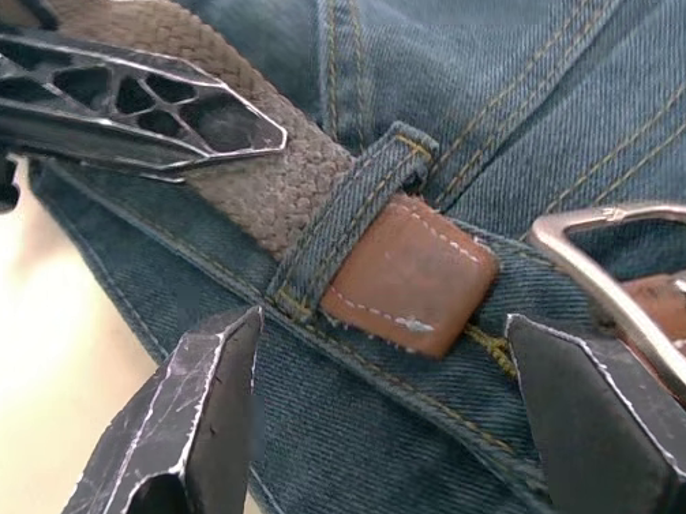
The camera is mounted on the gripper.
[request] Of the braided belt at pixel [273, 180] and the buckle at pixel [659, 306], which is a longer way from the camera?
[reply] The braided belt
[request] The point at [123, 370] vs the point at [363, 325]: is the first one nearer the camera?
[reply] Nope
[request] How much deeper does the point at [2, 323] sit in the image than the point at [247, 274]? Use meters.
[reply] About 0.030 meters
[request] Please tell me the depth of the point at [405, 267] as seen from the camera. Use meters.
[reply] About 0.112 meters
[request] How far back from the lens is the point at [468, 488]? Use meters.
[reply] About 0.102 meters
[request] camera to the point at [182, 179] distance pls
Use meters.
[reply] About 0.122 meters
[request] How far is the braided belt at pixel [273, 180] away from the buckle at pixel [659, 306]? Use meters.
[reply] About 0.082 meters
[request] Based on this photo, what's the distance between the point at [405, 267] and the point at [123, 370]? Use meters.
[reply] About 0.082 meters
